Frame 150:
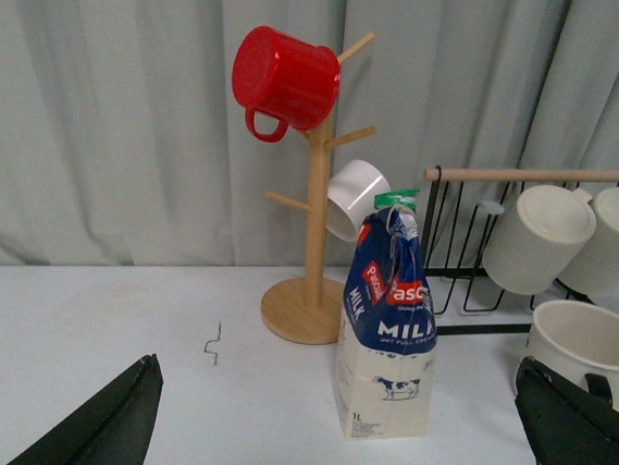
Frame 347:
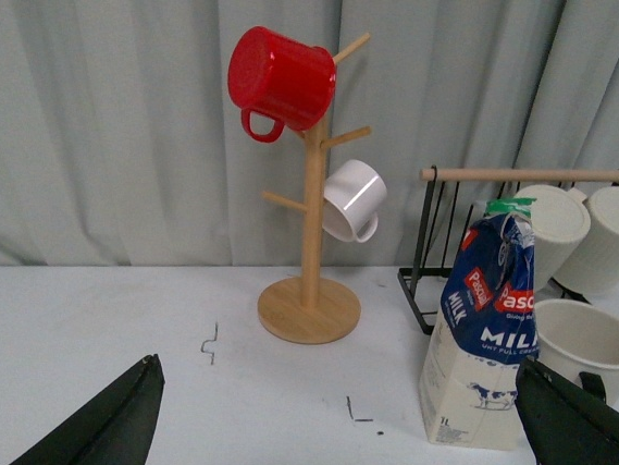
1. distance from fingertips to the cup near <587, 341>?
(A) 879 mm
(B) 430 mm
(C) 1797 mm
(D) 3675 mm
(B) 430 mm
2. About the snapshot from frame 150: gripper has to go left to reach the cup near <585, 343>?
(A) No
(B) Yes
(A) No
